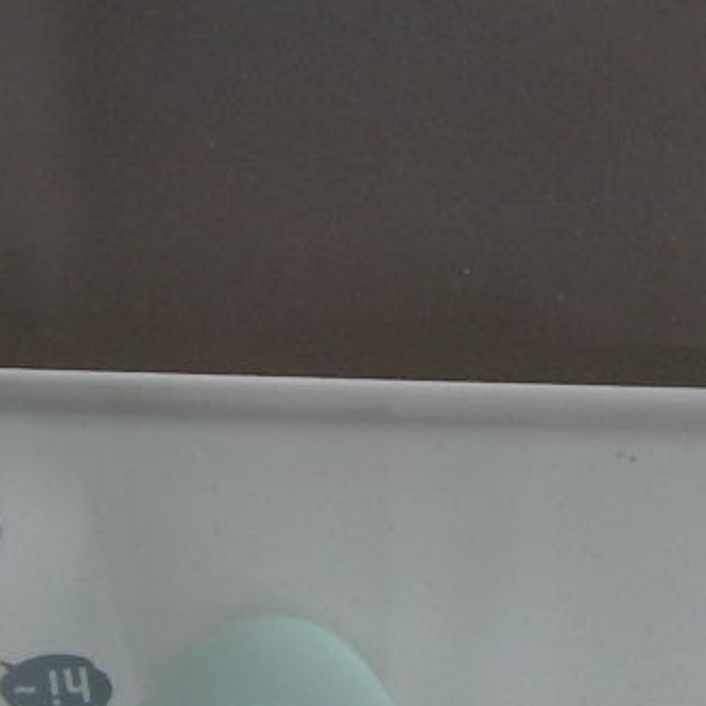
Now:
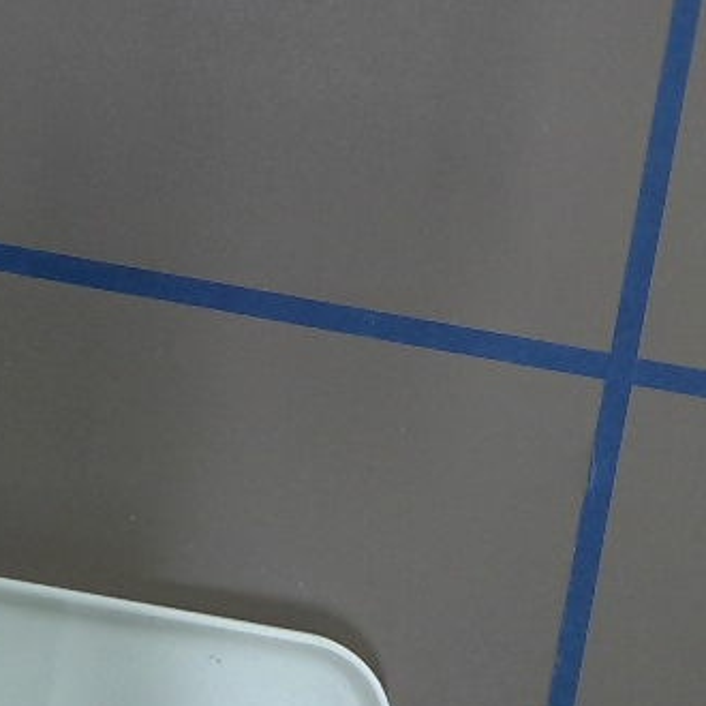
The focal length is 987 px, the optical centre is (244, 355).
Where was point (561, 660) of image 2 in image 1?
out of view
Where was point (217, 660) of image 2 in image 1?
[630, 454]
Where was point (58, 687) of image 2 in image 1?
[402, 530]
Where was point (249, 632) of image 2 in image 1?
[678, 403]
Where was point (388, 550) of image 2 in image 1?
out of view
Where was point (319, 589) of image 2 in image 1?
out of view
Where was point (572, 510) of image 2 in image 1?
out of view
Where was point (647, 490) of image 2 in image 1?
out of view
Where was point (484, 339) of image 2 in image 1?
out of view
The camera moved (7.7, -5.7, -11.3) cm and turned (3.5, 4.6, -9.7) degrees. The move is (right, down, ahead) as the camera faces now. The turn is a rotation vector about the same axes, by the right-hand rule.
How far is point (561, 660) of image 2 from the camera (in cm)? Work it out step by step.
In image 1: out of view, so can't triangulate
Depth: about 36.2 cm
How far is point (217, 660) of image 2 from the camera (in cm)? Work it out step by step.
In image 1: (630, 454)
Lens distortion: small
With the camera's turn undone = (630, 454) rotated by (-3.5, -4.6, 9.7) degrees = (518, 568)
Disparity in x = 518 - 217 = 301 px
Pixels from centre = 518 - 244 = 274 px
Depth = (focal length * move right - pixels from centre * move ahead) / disparity = (987 * 7.7 - 274 * (-11.3)) / 301 = (7599.9 - (-3096.2)) / 301 = 10696.1 / 301 = 35.5 cm
